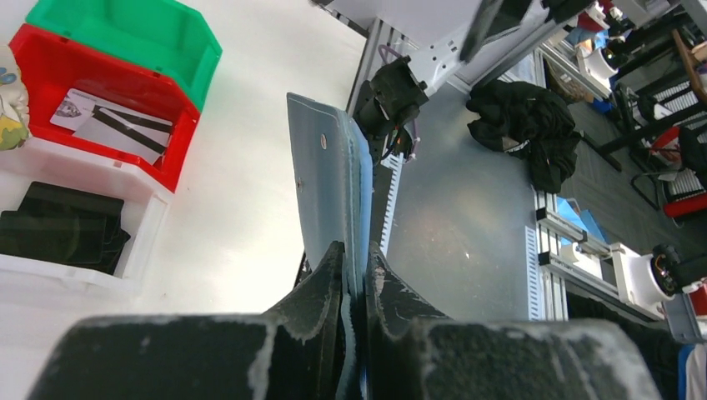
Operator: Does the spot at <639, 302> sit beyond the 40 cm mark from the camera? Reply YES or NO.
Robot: YES
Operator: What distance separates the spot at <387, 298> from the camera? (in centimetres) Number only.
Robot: 8.7
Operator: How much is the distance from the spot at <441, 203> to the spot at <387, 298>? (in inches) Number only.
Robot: 24.3
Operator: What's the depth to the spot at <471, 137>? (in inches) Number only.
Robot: 32.0
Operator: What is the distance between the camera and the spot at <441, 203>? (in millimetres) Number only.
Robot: 686
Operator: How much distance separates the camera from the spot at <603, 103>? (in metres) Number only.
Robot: 3.598
